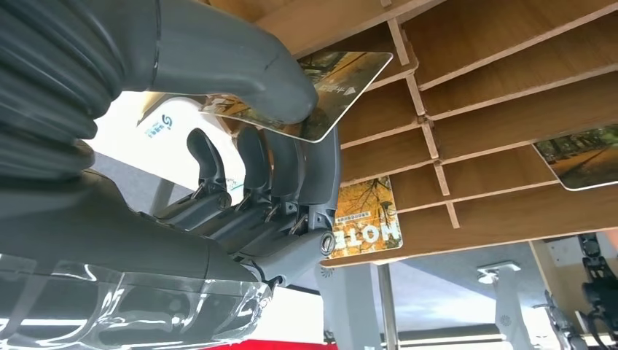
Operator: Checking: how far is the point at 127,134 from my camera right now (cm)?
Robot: 30.0cm
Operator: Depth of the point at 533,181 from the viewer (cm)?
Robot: 17.1cm
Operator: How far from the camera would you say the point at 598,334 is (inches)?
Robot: 63.9in
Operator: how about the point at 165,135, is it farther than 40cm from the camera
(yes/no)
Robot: no
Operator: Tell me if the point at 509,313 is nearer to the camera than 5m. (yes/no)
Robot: yes
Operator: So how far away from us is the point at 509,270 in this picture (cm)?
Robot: 306.2cm
